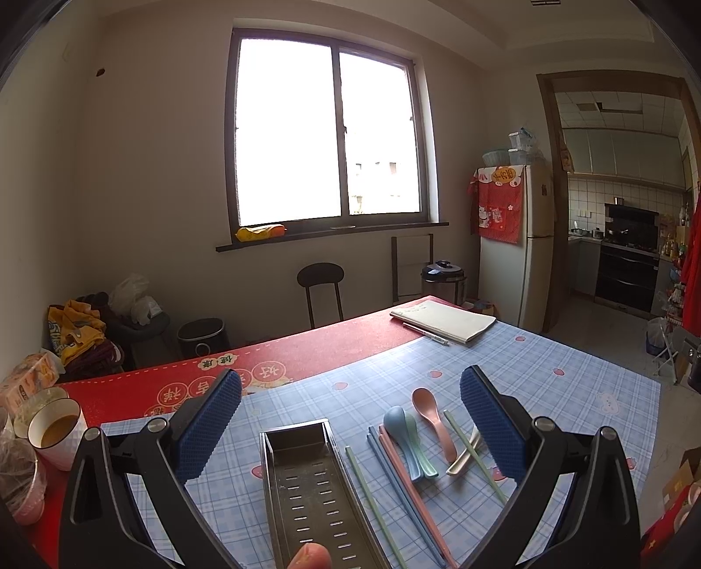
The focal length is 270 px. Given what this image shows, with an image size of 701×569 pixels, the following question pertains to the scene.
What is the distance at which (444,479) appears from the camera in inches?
10.16

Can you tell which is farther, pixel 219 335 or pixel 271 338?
pixel 271 338

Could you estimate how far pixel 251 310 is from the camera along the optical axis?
1325mm

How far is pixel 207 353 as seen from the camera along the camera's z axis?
1.019 meters

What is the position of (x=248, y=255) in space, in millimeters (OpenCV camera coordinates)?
(-498, -177, 1268)

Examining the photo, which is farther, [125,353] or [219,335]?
[219,335]

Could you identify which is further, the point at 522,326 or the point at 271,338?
the point at 522,326

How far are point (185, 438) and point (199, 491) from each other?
1.019ft

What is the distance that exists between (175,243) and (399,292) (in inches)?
54.42

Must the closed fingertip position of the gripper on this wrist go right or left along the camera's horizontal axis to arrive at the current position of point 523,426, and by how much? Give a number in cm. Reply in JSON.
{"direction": "right", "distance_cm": 5.6}

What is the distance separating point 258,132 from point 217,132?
28.2 centimetres

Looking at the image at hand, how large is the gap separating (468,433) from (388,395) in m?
0.157

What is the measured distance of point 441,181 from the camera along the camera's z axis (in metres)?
1.801

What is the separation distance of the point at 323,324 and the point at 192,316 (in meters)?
0.723

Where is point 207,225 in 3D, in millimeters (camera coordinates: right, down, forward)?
(-675, -313, 1140)

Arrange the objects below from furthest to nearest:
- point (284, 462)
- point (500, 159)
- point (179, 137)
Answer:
point (500, 159)
point (179, 137)
point (284, 462)

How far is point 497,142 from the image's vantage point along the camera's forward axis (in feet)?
6.348

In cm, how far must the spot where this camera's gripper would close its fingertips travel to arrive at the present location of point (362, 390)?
36.2

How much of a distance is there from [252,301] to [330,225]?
25.51 inches

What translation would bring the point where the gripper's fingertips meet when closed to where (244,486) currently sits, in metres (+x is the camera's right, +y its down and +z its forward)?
(-0.133, 0.216, 0.129)

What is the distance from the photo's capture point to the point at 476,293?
7.136ft

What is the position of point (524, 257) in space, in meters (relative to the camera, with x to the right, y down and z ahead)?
(1.220, -0.232, 1.575)

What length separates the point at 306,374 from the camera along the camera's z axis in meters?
0.517

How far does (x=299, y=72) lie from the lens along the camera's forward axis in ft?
4.144

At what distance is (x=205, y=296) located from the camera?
119.2cm

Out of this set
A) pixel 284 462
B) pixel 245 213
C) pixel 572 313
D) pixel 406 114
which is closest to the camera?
pixel 284 462

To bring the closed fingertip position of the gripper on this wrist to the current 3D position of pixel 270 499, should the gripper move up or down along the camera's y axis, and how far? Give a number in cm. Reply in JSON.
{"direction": "down", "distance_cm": 18.5}
